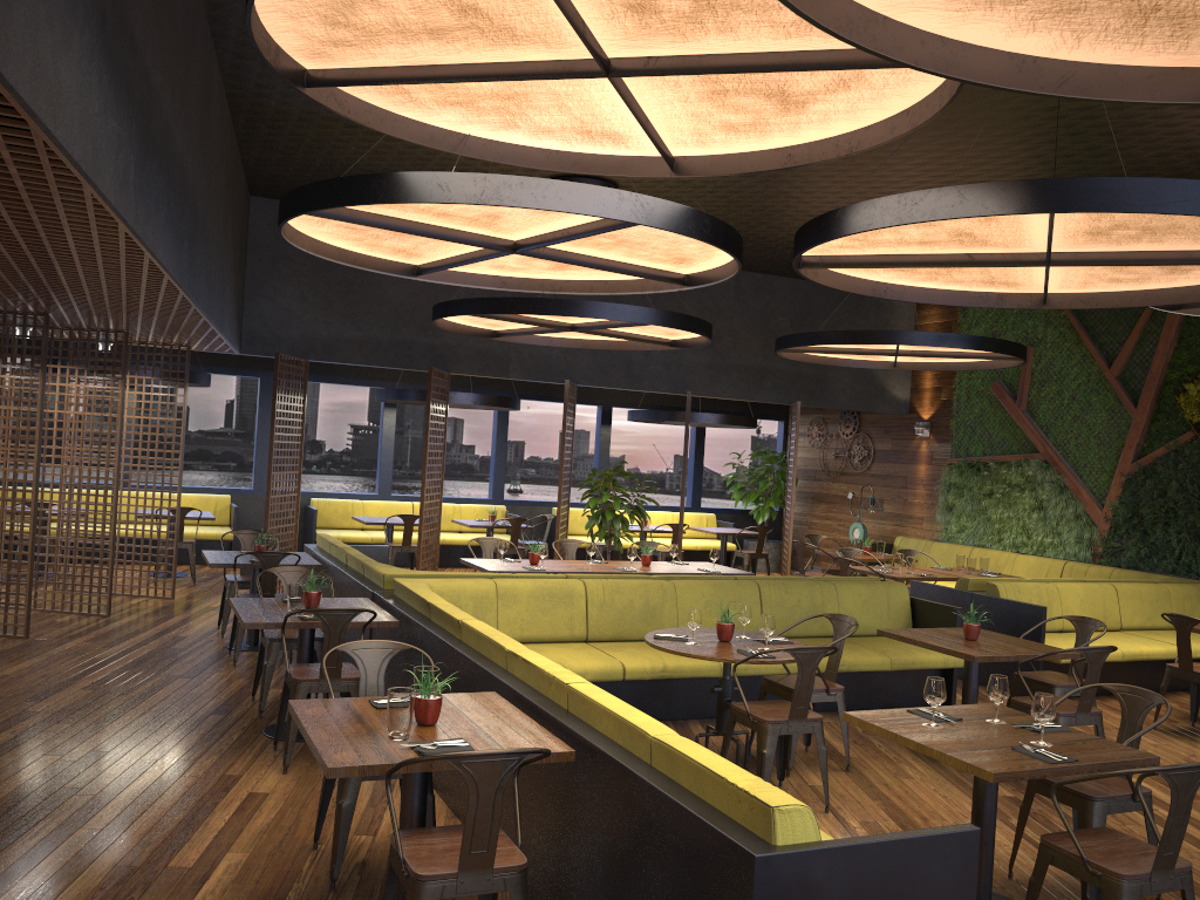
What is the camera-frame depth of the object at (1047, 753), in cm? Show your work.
Opposite edges: (1018, 744), (1075, 762)
True size across the view ≈ 23.7 cm
Apparent size = √((1075 - 1018)² + (762 - 744)²) = 60 px
Focal length ≈ 1040 px
Distance = focal length × true size / apparent size = 1040 × 23.7 / 60 = 410.8 cm
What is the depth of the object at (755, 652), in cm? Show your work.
Opposite edges: (736, 648), (774, 652)
True size across the view ≈ 21.3 cm
Apparent size = √((774 - 736)² + (652 - 648)²) = 38 px
Distance = focal length × true size / apparent size = 1040 × 21.3 / 38 = 582.9 cm
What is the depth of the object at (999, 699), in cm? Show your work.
Opposite edges: (997, 673), (997, 724)
True size across the view ≈ 22.7 cm
Apparent size = 724 - 673 = 51 px
Distance = focal length × true size / apparent size = 1040 × 22.7 / 51 = 462.9 cm
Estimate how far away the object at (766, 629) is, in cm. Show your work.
Opposite edges: (769, 613), (766, 648)
True size across the view ≈ 20.5 cm
Apparent size = √((769 - 766)² + (648 - 613)²) = 35 px
Distance = focal length × true size / apparent size = 1040 × 20.5 / 35 = 609.1 cm
